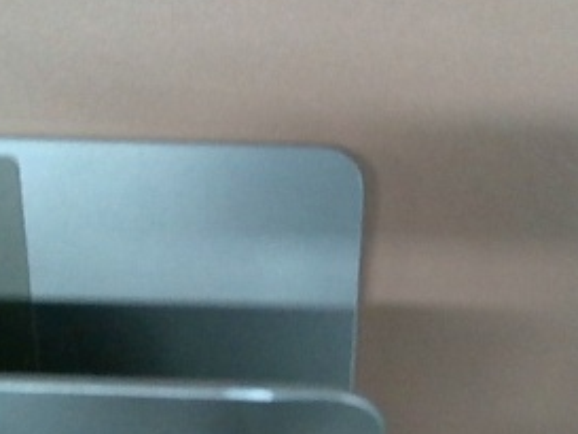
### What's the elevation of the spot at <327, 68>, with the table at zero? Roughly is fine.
About 0 millimetres

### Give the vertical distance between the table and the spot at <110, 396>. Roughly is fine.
About 79 millimetres

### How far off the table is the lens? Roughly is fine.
About 205 millimetres

